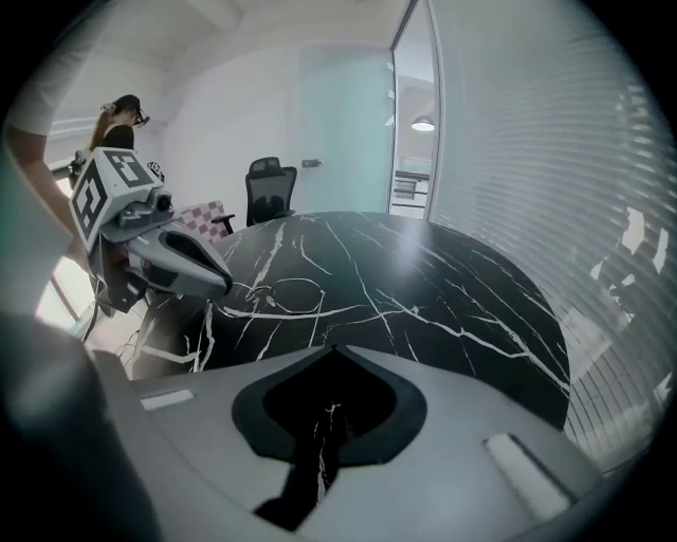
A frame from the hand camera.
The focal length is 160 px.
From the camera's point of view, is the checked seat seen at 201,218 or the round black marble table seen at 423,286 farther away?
the checked seat
